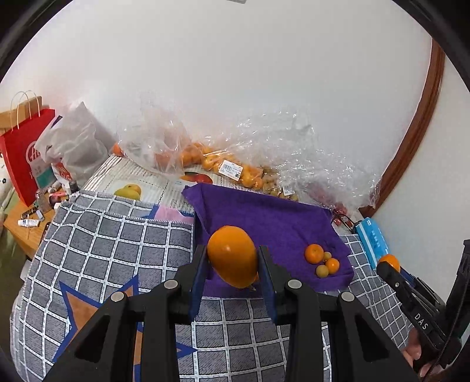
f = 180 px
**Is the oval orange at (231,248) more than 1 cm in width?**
Yes

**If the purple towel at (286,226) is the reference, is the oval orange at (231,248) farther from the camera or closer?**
Closer

